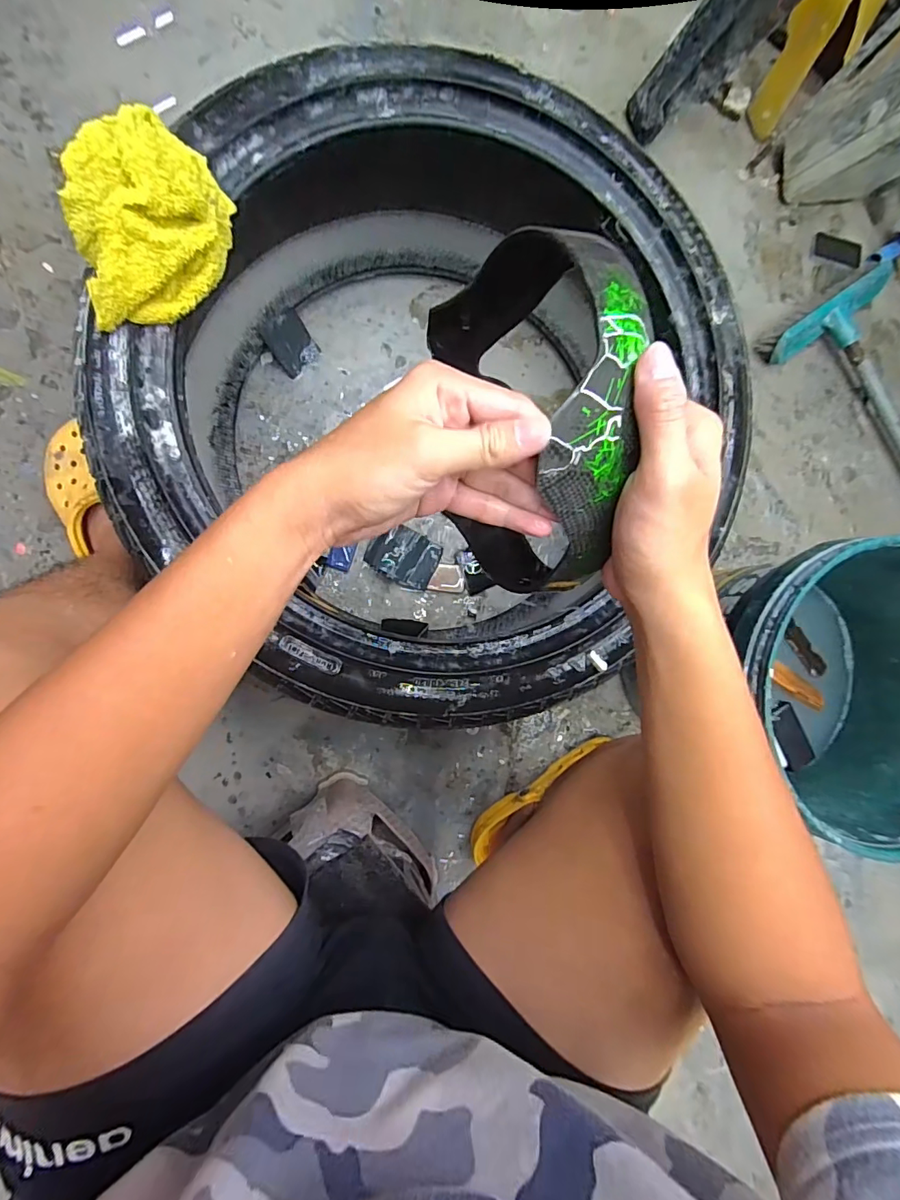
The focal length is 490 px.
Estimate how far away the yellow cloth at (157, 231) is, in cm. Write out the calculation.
Opposite edges: (140, 103), (140, 326)
Physical size ≈ 18.1 cm
Size in the image = 326 − 103 = 223 px
Distance = focal length × physical size ÷ size in the image = 490 × 18.1 ÷ 223 = 39.8 cm
